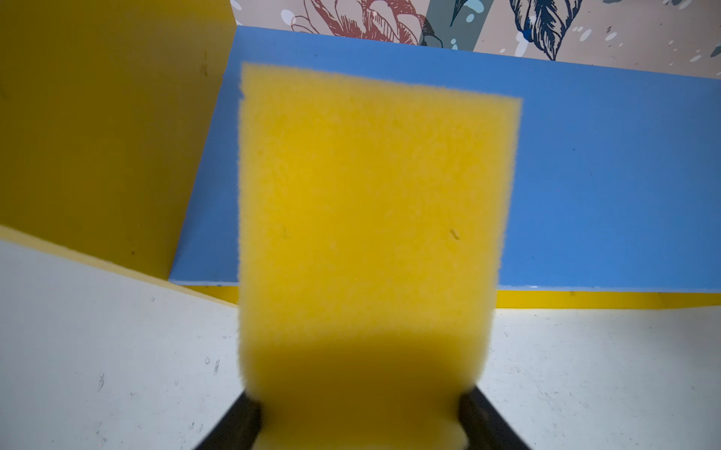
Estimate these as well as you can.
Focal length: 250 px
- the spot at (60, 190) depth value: 8.2 cm
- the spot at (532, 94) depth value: 22.1 cm
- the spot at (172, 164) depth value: 13.7 cm
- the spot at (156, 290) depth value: 26.3 cm
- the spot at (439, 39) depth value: 37.7 cm
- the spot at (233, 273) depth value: 14.1 cm
